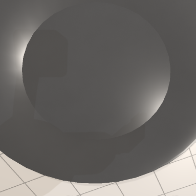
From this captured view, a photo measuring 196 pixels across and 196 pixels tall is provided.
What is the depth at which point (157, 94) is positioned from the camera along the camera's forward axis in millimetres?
212

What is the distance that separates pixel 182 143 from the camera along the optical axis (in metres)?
0.22

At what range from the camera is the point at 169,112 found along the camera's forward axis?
0.712ft

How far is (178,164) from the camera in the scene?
0.26m

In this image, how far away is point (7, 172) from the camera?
260mm

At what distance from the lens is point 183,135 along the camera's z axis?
0.22m

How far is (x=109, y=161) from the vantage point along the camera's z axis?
239 mm

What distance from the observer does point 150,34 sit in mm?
188

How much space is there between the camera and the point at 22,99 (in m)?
0.21
